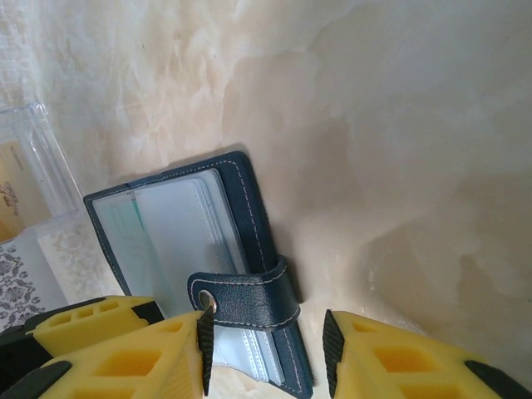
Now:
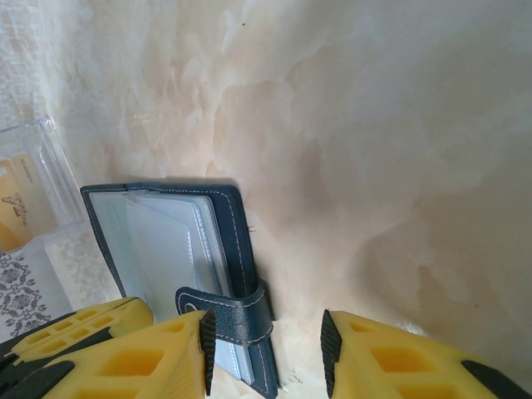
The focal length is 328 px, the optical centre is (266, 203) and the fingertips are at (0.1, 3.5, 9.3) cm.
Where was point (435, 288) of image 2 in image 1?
[480, 279]
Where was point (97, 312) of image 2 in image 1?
[95, 306]
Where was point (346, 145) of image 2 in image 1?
[380, 120]
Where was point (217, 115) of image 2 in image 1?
[227, 91]
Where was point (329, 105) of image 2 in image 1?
[361, 76]
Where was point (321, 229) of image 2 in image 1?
[347, 214]
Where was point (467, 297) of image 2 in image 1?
[519, 290]
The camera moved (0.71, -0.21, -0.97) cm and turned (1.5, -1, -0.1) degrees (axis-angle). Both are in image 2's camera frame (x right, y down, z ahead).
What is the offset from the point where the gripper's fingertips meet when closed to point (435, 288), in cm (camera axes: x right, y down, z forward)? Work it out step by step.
Same point in image 1: (480, 279)
Lens distortion: small
With the camera's turn undone = (480, 279) rotated by (-1.5, 1, 0.1) degrees = (490, 289)
Disparity in x = 490 − 435 = 55 px
Pixels from centre = 490 − 266 = 224 px
Depth = (focal length × move right − pixels from centre × move ahead) / disparity = (328 × 0.71 − 224 × (-0.97)) / 55 = (232.88 − (-217.28)) / 55 = 450.16 / 55 = 8.2 cm
Right of the camera = (x − centre x) × depth / focal length = (435 − 266) × 8.2 / 328 = 4.2 cm
Down from the camera = (y − centre y) × depth / focal length = (288 − 203) × 8.2 / 328 = 2.1 cm
From the fingertips = (right, down, depth) − fingertips = (4.2, 2.1, 8.2) − (0.1, 3.5, 9.3) = (4.1, -1.4, -1.1) cm
Between the fingers? maybe
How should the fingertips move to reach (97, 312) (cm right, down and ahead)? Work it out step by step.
Same point in image 1: (95, 306)
Lens distortion: small
With the camera's turn undone = (95, 306) rotated by (-1.5, 1, 0.1) degrees = (101, 314)
Disparity in x = 101 − 97 = 4 px, too small to triangulate
Depth by eye ≈ 18.1 cm
Right of the camera = (x − centre x) × depth / focal length = (97 − 266) × 18.1 / 328 = -9.3 cm
Down from the camera = (y − centre y) × depth / focal length = (312 − 203) × 18.1 / 328 = 6.0 cm
From the fingertips = (right, down, depth) − fingertips = (-9.3, 6.0, 18.1) − (0.1, 3.5, 9.3) = (-9.4, 2.5, 8.8) cm
Between the fingers? no
